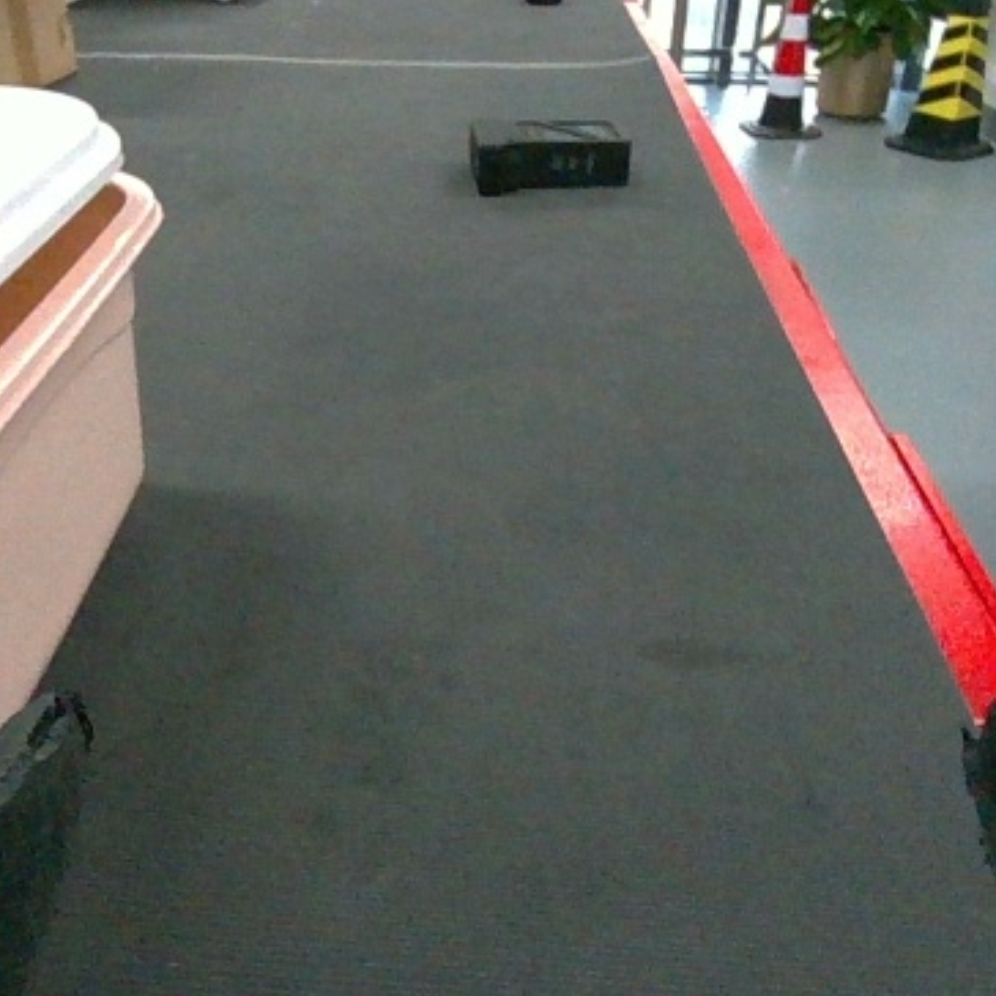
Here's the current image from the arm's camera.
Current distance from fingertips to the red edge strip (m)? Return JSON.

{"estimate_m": 0.410}

